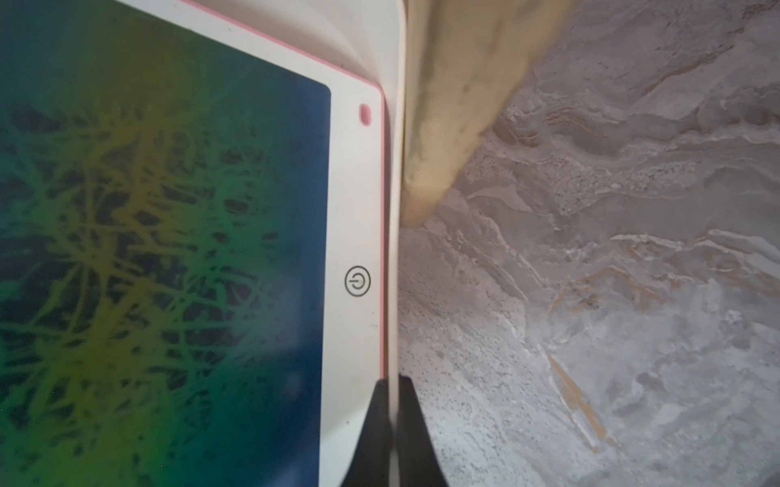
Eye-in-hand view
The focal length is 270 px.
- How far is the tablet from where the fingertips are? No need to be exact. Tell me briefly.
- Distance is 103 mm.
